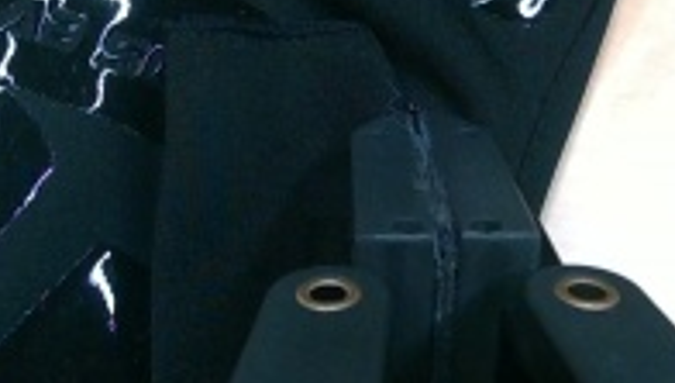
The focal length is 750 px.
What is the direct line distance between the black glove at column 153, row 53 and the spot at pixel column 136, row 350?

4.3 cm

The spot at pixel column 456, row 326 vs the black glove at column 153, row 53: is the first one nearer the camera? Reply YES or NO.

YES

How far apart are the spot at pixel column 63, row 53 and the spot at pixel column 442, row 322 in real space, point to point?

6.7 cm

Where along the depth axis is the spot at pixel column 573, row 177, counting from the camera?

11.6 cm

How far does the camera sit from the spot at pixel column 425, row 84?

11.5 cm

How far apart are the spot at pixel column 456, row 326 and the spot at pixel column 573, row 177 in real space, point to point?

4.4 cm

